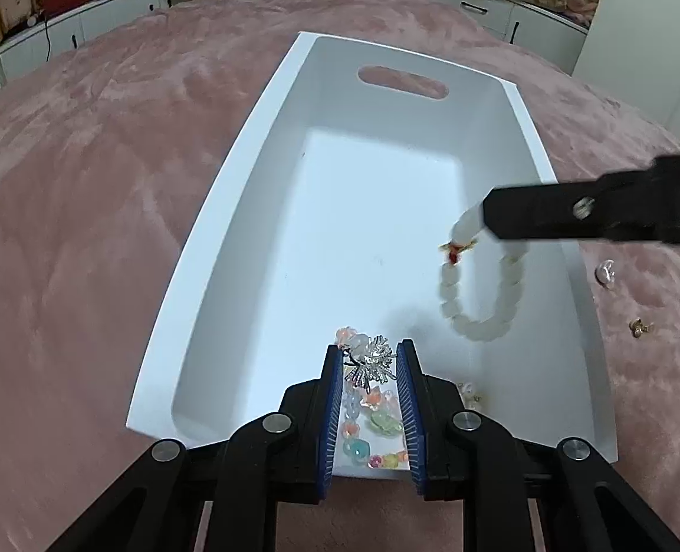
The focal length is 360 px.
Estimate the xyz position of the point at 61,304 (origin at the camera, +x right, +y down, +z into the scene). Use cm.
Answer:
(-20.3, 2.3, 20.4)

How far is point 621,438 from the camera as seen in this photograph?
180 mm

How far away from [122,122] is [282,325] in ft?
0.938

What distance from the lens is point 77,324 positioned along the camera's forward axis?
199mm

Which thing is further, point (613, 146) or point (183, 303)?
point (613, 146)

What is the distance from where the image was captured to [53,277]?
0.213 metres

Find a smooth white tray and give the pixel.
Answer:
[266, 188]

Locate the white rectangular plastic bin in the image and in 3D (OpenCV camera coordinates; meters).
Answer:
(219, 235), at (-0.047, -0.015, 0.135)

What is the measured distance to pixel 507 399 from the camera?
18.3 centimetres

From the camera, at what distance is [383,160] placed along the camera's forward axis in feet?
1.036

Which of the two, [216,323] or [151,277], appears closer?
[216,323]

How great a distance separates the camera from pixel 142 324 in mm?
208

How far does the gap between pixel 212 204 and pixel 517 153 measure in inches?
7.79

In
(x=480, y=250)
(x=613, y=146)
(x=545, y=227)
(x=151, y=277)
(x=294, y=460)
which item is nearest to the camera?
(x=294, y=460)

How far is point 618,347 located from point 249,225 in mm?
287

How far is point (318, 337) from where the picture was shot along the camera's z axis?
0.223 meters

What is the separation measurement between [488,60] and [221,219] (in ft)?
1.911

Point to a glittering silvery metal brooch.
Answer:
(374,366)

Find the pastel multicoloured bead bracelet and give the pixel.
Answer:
(370, 426)

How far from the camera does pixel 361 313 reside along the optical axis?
23.5cm

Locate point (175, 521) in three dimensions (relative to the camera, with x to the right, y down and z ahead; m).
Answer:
(-0.033, 0.049, 0.054)
